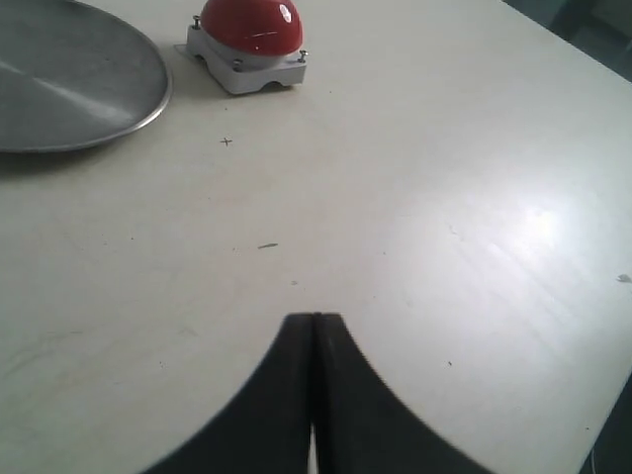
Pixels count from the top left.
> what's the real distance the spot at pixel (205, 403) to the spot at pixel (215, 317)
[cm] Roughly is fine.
~5 cm
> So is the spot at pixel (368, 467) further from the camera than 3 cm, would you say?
Yep
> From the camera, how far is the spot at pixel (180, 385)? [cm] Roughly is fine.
~23 cm
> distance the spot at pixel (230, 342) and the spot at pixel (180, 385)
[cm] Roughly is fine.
~3 cm
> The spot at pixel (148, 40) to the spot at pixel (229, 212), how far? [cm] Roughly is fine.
~18 cm
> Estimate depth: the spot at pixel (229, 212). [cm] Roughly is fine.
~31 cm
